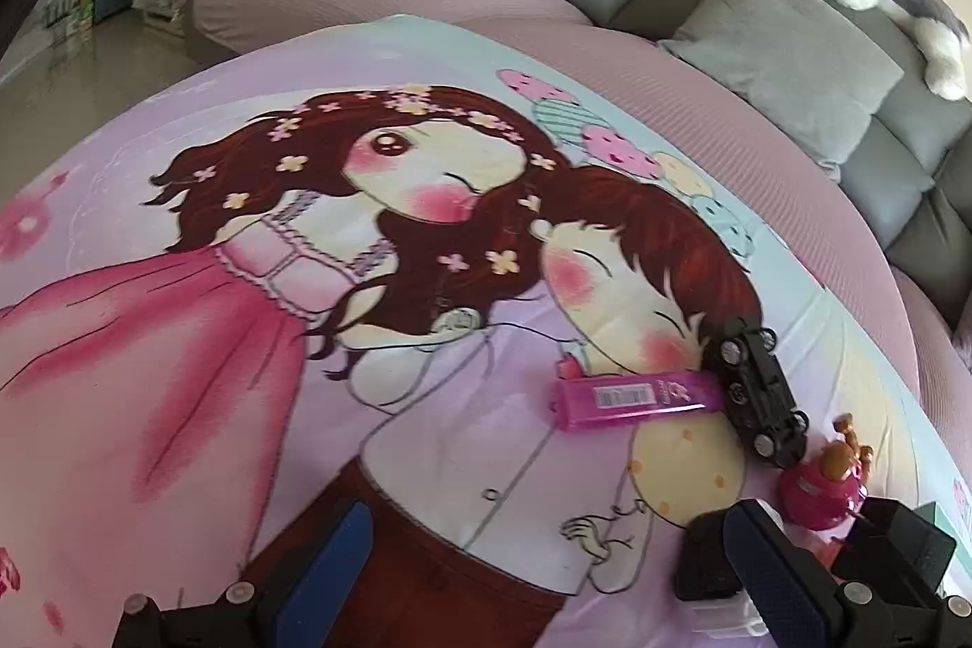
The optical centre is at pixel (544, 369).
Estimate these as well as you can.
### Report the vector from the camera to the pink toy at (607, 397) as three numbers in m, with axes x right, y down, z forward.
(0.023, 0.006, 0.156)

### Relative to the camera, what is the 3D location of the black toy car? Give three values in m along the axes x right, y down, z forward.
(0.096, 0.011, 0.172)

